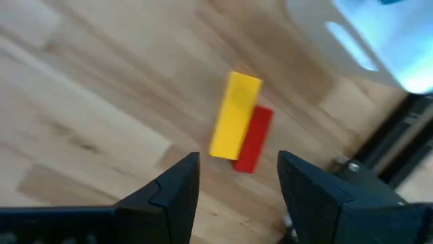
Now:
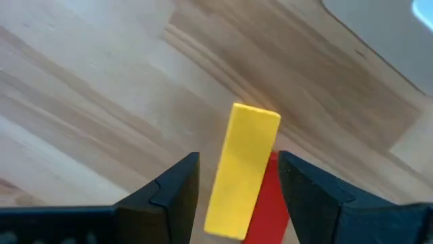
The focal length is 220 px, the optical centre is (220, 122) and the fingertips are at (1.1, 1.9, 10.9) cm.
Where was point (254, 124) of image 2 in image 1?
[244, 85]
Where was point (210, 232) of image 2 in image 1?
[214, 155]
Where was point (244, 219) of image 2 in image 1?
[236, 145]
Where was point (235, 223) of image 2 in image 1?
[231, 148]
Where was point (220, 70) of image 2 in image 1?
[225, 50]
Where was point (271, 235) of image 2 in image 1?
[252, 156]
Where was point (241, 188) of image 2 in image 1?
[235, 124]
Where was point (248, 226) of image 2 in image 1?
[240, 150]
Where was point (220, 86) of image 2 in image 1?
[223, 60]
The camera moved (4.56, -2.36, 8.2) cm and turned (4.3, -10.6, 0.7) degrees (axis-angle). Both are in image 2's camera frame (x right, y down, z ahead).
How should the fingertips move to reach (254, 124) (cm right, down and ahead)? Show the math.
Same point in image 1: (244, 85)
Lens distortion: small
Corrected for the turn = (244, 85) rotated by (-4.3, 10.6, -0.7) degrees = (286, 100)
Parallax in x = 286 − 254 = 32 px
Pixels from centre = 286 − 220 = 66 px
Depth = (focal length × move right − pixels from centre × move ahead) / parallax = (220 × 4.56 − 66 × 8.2) / 32 = (1003.2 − 541.2) / 32 = 462 / 32 = 14.4 cm
Right of the camera = (x − centre x) × depth / focal length = (254 − 220) × 14.4 / 220 = 2.2 cm
Down from the camera = (y − centre y) × depth / focal length = (124 − 122) × 14.4 / 220 = 0.1 cm
From the fingertips = (right, down, depth) − fingertips = (2.2, 0.1, 14.4) − (1.1, 1.9, 10.9) = (1.1, -1.8, 3.5) cm
Between the fingers? no
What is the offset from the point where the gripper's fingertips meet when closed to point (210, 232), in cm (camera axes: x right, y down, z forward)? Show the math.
Same point in image 1: (214, 155)
Lens distortion: small
Corrected for the turn = (214, 155) rotated by (-4.3, 10.6, -0.7) degrees = (256, 172)
Parallax in y = 172 − 232 = -60 px
Pixels from centre = 172 − 122 = 50 px
Depth = (focal length × move down − pixels from centre × move ahead) / parallax = (220 × (-2.36) − 50 × 8.2) / (-60) = (-519.2 − 410) / (-60) = -929.2 / (-60) = 15.5 cm
Right of the camera = (x − centre x) × depth / focal length = (210 − 220) × 15.5 / 220 = -0.7 cm
Down from the camera = (y − centre y) × depth / focal length = (232 − 122) × 15.5 / 220 = 7.8 cm
From the fingertips = (right, down, depth) − fingertips = (-0.7, 7.8, 15.5) − (1.1, 1.9, 10.9) = (-1.8, 5.9, 4.6) cm
Between the fingers? no
